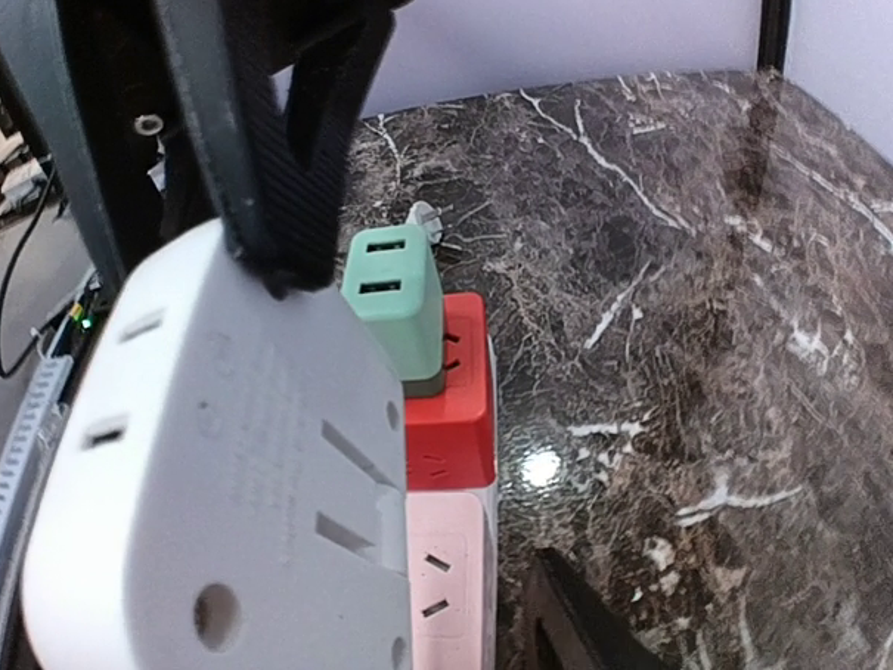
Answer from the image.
Q: A curtain drawn across the picture starting from the left side would cover which first, the white power strip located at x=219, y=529 or the teal block located at x=393, y=289?
A: the white power strip
Q: If I exchange the positions of the teal block located at x=393, y=289 and the white power strip, which way does the white power strip travel in this photo, right or left?
A: right
Q: Would the white power strip need a longer hook than the teal block located at x=393, y=289 to pull it in to the camera?
A: no
Q: Is the sign of range_to(the teal block located at x=393, y=289) minus range_to(the white power strip) positive or negative?
A: positive
